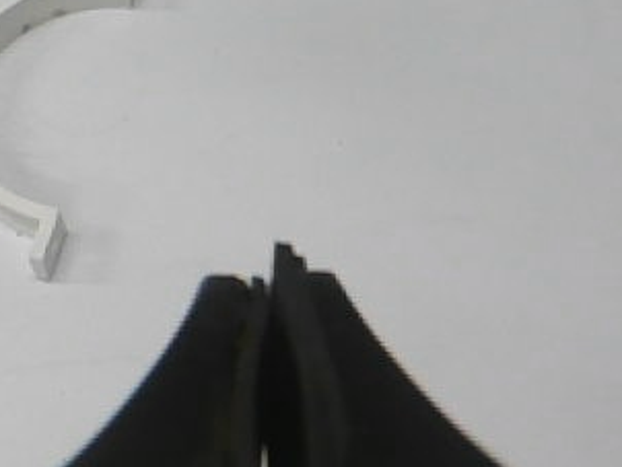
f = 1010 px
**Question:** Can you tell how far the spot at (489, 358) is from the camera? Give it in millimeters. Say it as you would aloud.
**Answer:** Three hundred seventy-eight millimetres

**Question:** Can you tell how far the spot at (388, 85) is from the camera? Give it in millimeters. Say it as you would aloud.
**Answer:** Four hundred twenty-six millimetres

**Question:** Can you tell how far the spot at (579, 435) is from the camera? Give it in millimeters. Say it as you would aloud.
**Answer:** Three hundred sixty-eight millimetres

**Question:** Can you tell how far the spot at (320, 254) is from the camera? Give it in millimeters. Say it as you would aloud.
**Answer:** Three hundred ninety-two millimetres

